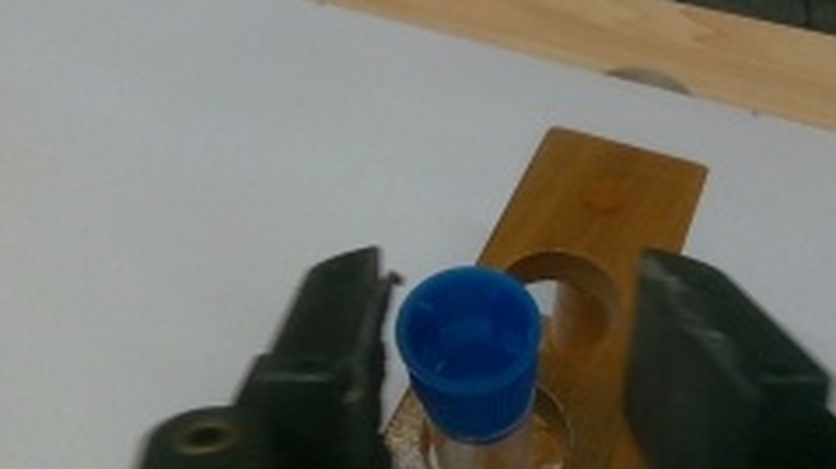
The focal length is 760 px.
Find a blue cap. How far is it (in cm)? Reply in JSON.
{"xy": [466, 316], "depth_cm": 7.5}
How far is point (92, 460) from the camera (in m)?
0.215
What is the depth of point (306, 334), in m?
0.079
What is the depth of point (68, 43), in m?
0.350
